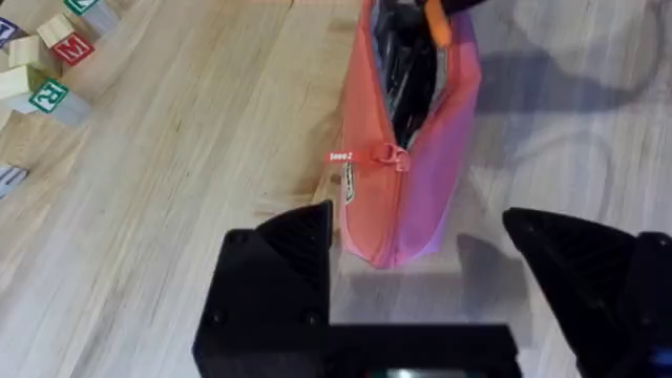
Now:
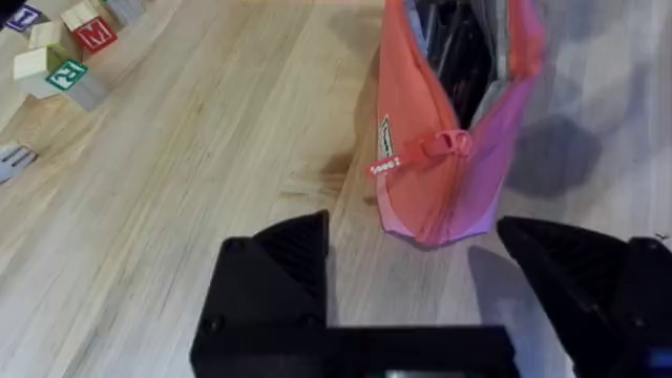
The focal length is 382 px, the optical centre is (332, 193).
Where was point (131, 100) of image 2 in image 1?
[113, 116]
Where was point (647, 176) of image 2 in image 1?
[582, 201]
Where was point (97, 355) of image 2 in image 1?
[98, 357]
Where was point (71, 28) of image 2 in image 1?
[49, 45]
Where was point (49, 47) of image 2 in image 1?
[29, 65]
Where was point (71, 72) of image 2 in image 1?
[53, 94]
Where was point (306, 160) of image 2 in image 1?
[277, 180]
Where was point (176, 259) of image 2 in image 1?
[163, 273]
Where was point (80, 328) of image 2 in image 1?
[82, 333]
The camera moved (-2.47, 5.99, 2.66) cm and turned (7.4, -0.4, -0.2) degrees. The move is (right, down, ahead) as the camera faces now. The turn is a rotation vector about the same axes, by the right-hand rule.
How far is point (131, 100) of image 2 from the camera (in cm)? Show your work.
Match in image 1: (113, 116)
Lens distortion: small
With the camera's turn undone = (113, 116) rotated by (-7.4, 0.4, 0.2) degrees = (120, 166)
Shift in y = 166 - 100 = 66 px
Pixels from centre = 166 - 193 = -27 px
Depth = (focal length * move down - pixels from centre * move ahead) / shift = (382 * 5.99 - (-27) * 2.66) / 66 = (2288.18 - (-71.82)) / 66 = 2360 / 66 = 35.8 cm
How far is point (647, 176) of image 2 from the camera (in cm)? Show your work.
Match in image 1: (582, 201)
Lens distortion: small
With the camera's turn undone = (582, 201) rotated by (-7.4, 0.4, 0.2) degrees = (589, 252)
Shift in y = 252 - 176 = 76 px
Pixels from centre = 252 - 193 = 59 px
Depth = (focal length * move down - pixels from centre * move ahead) / shift = (382 * 5.99 - 59 * 2.66) / 76 = (2288.18 - 156.94) / 76 = 2131.24 / 76 = 28.0 cm
